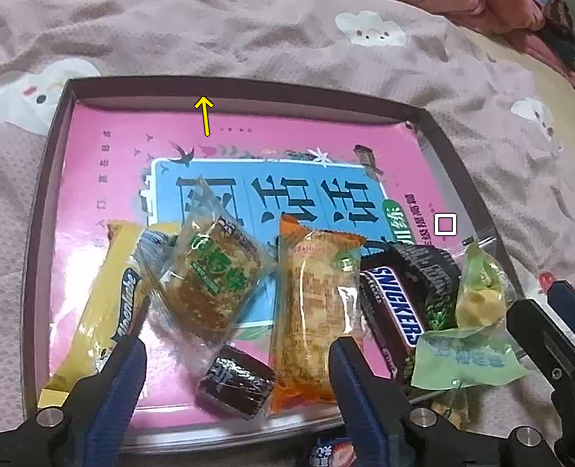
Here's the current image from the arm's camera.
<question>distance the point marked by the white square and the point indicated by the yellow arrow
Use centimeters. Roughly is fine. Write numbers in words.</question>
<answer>twenty-one centimetres</answer>
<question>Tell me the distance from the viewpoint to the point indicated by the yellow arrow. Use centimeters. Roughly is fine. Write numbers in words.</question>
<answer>twenty-six centimetres</answer>
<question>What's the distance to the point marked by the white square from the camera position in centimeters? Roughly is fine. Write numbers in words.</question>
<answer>twenty-eight centimetres</answer>
